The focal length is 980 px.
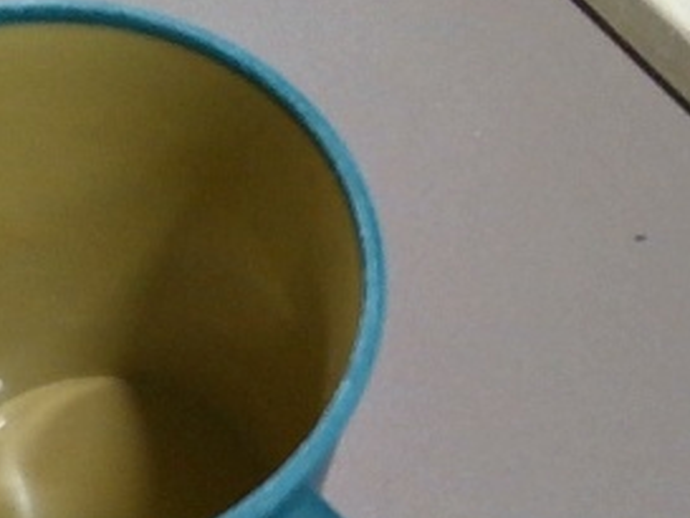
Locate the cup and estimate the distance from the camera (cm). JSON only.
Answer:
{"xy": [16, 377], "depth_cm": 19.1}

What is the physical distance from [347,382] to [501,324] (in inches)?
5.24

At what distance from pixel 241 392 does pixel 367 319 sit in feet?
0.283

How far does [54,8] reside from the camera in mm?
131

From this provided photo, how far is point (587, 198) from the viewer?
0.257m

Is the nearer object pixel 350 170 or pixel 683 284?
pixel 350 170

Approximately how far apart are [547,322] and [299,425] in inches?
3.40

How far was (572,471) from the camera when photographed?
210 mm

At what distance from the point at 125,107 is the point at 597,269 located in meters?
0.140

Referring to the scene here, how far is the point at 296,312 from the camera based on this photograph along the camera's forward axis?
150 mm

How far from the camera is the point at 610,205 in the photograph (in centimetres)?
25.6

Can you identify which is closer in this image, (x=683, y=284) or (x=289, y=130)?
(x=289, y=130)

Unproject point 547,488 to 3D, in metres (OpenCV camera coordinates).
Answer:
(0.042, 0.048, 0.207)

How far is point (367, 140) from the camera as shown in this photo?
260mm

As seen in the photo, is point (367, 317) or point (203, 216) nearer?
point (367, 317)

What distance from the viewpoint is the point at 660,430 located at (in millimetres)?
219

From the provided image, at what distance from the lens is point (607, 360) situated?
228 millimetres

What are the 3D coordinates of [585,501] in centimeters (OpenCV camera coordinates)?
(5.0, 5.1, 20.6)
